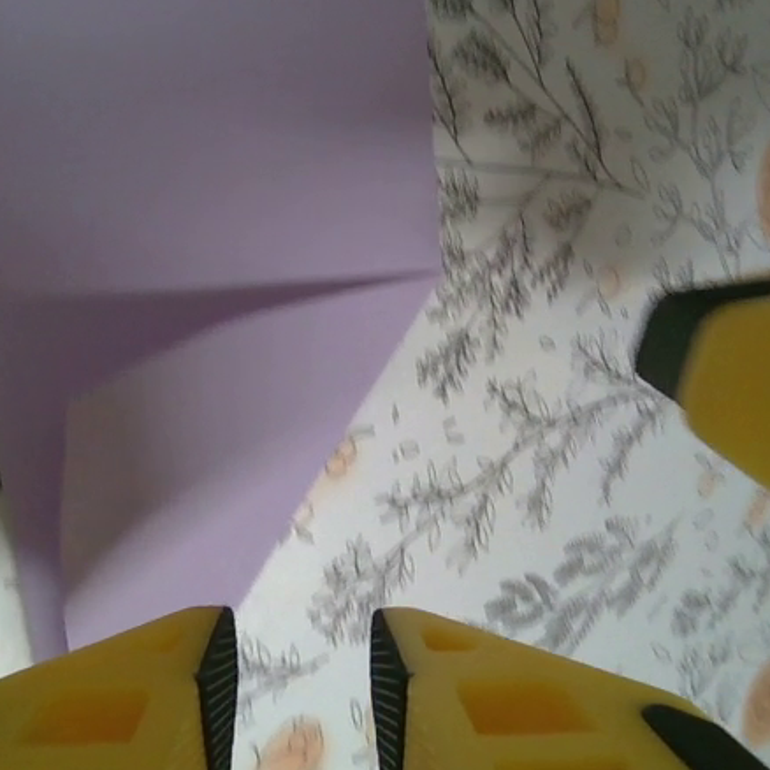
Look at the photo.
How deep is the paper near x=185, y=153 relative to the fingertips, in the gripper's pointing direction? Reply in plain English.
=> In the gripper's forward direction, the gap from the tips to the paper near x=185, y=153 measures 2.3 in.
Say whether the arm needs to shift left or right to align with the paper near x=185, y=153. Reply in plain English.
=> Relative to the gripper, the paper near x=185, y=153 is on the left.
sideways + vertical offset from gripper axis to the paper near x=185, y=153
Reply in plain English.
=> To center the paper near x=185, y=153 on the tool axis, the gripper moves 0.8 in to the left and 2.2 in up.
